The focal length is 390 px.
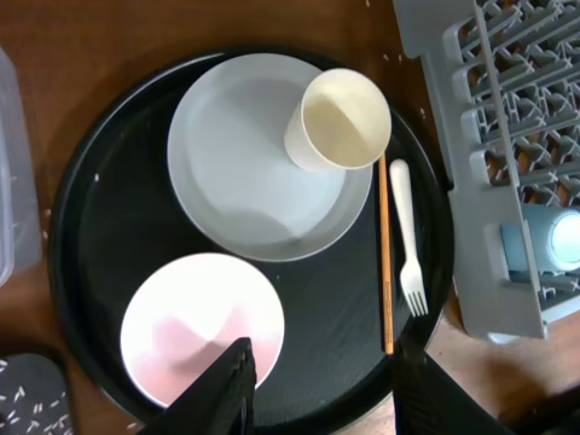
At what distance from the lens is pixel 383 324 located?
391 mm

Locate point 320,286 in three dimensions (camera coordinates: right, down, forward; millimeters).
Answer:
(30, 67, 378)

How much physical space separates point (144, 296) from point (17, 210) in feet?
0.323

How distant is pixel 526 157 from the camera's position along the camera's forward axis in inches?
17.72

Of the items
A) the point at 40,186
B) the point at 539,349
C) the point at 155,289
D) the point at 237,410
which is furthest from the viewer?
the point at 539,349

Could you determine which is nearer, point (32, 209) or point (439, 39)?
point (32, 209)

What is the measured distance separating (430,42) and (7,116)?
0.358 meters

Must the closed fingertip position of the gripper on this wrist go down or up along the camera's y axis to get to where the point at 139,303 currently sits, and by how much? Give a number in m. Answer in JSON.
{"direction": "down", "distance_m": 0.029}

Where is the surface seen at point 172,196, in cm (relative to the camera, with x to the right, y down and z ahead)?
(-10.0, -1.8, 34.8)

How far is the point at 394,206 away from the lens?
40.0 centimetres

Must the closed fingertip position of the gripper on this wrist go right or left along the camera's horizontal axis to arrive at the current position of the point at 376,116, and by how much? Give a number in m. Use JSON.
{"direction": "right", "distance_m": 0.062}

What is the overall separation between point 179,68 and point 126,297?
195mm

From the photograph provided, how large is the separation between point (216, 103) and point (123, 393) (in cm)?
25.3

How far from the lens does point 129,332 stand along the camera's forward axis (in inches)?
11.60

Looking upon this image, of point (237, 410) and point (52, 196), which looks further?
point (52, 196)

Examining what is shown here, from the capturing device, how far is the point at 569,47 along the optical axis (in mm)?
456

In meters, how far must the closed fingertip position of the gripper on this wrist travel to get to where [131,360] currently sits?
0.245

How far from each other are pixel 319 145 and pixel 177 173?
0.125 meters

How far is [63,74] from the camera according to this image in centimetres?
33.5

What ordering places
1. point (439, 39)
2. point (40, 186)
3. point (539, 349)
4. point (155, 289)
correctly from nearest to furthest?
point (155, 289) < point (40, 186) < point (439, 39) < point (539, 349)

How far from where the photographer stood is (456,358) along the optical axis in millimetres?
419

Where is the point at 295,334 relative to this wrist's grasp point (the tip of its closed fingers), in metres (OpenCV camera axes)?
(-0.002, 0.076, 0.275)

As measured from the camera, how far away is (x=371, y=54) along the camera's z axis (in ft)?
1.338

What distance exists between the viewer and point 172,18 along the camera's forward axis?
0.359 meters

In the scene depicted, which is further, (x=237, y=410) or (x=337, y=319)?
(x=337, y=319)

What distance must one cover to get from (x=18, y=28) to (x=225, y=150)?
7.18 inches

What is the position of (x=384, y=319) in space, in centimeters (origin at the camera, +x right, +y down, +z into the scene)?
(9.6, 10.3, 38.9)
